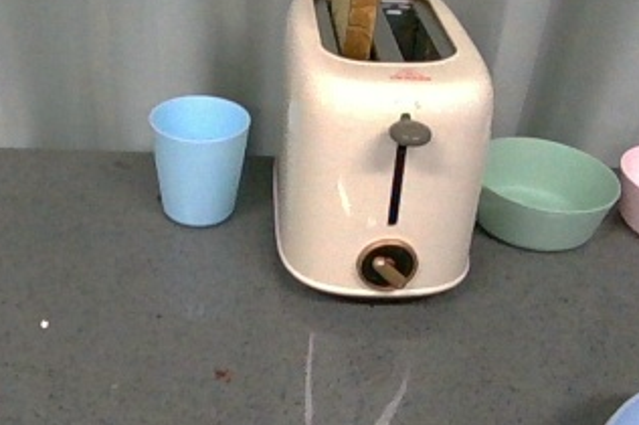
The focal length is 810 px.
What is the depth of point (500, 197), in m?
0.62
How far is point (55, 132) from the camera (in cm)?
76.2
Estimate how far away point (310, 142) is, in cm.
50.4
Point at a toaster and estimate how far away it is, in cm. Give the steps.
Position in the image: (381, 158)
Opposite edges: (283, 133), (486, 151)
Apparent span = √((486 - 283)² + (151 - 133)²) = 204 px
Actual span ≈ 12.8 cm
Distance from the camera = focal length · actual span / apparent span = 810 · 12.8 / 204 = 50.8 cm
